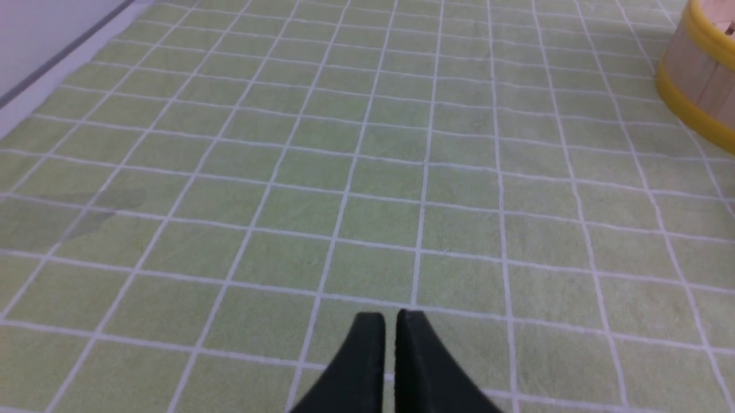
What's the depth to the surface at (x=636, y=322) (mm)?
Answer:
276 mm
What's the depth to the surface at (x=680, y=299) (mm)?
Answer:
288 mm
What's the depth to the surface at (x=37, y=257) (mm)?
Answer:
292 mm
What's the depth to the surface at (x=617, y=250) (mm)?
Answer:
313 mm
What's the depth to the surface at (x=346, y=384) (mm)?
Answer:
83 mm
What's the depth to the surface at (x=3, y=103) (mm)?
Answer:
397 mm
